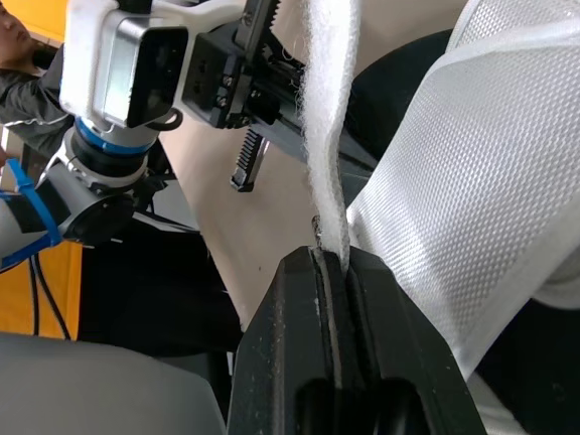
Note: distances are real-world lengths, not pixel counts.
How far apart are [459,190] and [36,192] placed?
32.1 centimetres

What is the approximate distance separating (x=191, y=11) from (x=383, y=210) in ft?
0.425

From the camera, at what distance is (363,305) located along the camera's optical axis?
0.066m

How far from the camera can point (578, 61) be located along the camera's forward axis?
96mm

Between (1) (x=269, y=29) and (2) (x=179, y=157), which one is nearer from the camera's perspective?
(1) (x=269, y=29)

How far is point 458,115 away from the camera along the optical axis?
0.115m

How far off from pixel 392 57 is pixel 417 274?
11.0 cm

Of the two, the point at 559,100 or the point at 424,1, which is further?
the point at 424,1

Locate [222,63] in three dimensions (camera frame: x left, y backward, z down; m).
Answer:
(0.031, -0.179, -0.070)

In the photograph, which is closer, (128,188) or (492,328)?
(492,328)

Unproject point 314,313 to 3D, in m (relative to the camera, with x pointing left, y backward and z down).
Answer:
(-0.004, -0.064, 0.016)

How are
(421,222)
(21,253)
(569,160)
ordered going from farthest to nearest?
(21,253) > (421,222) > (569,160)

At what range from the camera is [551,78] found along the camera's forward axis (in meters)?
0.100

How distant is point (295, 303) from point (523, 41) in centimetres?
10.4

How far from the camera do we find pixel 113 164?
306 millimetres

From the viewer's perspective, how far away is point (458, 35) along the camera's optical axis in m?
0.137

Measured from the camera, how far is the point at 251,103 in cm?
19.2

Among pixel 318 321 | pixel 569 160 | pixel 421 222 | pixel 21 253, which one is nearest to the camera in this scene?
pixel 318 321

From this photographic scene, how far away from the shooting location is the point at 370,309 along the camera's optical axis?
65 mm

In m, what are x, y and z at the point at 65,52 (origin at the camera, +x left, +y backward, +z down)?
(0.091, -0.159, -0.067)

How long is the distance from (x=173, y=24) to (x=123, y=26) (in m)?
0.024

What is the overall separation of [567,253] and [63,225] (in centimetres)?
34.0

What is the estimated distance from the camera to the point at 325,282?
72mm
